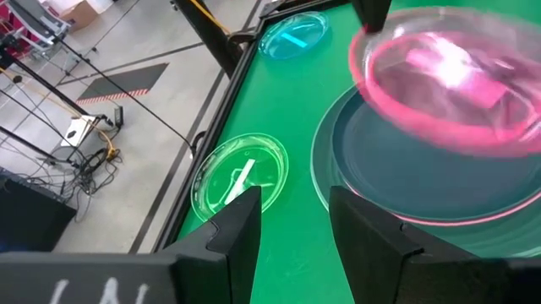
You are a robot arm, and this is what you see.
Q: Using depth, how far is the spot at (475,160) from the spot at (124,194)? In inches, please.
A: 83.2 in
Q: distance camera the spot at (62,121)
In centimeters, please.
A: 291.2 cm
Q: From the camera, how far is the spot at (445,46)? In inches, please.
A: 8.3 in
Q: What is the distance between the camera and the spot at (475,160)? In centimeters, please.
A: 25.6 cm
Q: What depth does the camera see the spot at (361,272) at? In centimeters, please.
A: 8.0 cm
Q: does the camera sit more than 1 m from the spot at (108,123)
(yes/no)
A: yes
